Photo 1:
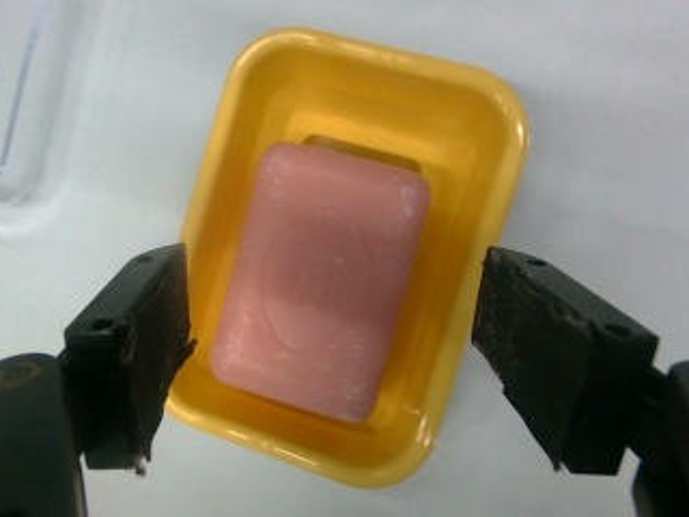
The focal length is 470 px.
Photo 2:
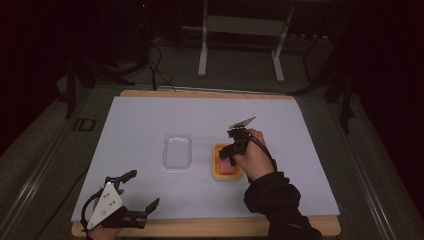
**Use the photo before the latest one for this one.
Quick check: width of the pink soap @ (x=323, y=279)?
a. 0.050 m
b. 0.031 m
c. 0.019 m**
a

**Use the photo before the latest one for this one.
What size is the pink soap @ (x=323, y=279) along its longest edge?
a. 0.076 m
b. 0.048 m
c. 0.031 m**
a

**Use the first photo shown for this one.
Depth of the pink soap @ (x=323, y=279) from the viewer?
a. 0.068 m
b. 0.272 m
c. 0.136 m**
c

